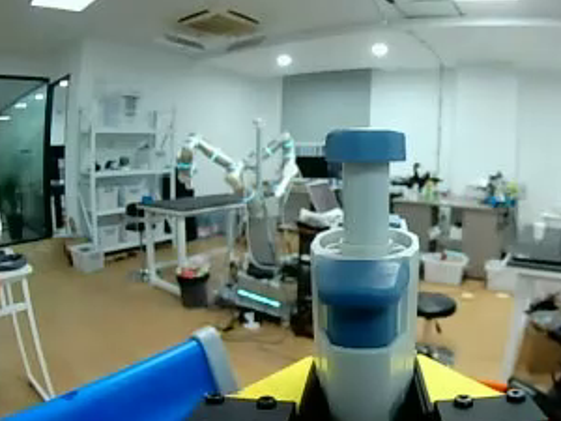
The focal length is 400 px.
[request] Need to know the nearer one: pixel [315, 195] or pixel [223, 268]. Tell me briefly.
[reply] I'd say pixel [315, 195].
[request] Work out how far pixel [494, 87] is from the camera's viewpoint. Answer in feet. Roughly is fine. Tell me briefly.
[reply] Approximately 14 feet.
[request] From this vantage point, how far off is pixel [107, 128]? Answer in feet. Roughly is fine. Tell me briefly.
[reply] Approximately 14 feet.
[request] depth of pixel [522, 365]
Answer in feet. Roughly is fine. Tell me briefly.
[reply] Looks like 6 feet.
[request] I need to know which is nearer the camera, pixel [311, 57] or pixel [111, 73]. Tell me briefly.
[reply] It looks like pixel [111, 73] is nearer.
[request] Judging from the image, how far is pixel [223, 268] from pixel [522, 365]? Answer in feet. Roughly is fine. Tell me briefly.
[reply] Roughly 9 feet in a straight line.
